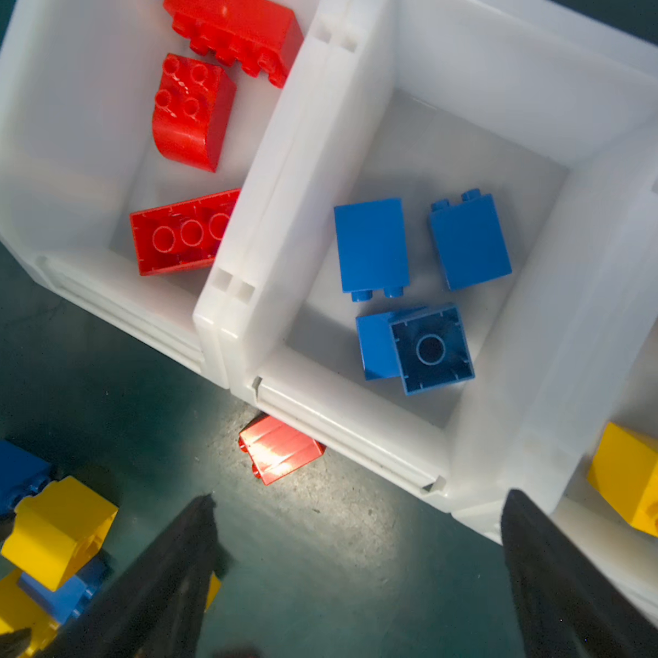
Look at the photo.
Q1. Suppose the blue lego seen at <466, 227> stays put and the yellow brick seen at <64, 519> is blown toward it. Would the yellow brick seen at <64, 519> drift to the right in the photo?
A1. yes

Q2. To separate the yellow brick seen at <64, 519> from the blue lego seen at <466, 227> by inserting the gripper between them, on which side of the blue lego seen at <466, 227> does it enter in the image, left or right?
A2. left

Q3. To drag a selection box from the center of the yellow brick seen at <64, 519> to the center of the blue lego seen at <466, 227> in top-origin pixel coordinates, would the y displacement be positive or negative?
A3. negative

